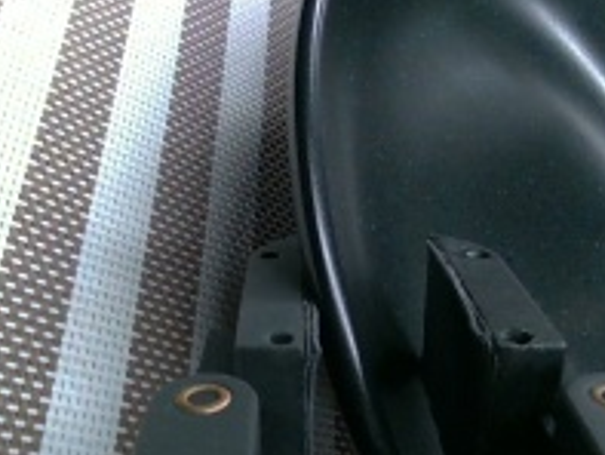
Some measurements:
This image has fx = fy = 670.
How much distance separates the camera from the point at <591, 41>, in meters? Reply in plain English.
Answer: Close to 0.213 meters.
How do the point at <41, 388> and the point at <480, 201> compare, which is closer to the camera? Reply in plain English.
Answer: That would be the point at <41, 388>.
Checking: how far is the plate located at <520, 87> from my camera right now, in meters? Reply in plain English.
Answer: I'd estimate 0.200 meters.
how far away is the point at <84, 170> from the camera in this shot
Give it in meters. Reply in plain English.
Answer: Maybe 0.117 meters.
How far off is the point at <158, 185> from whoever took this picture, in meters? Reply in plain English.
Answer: Its depth is about 0.126 meters.
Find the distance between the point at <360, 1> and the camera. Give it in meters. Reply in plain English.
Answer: Its depth is about 0.155 meters.
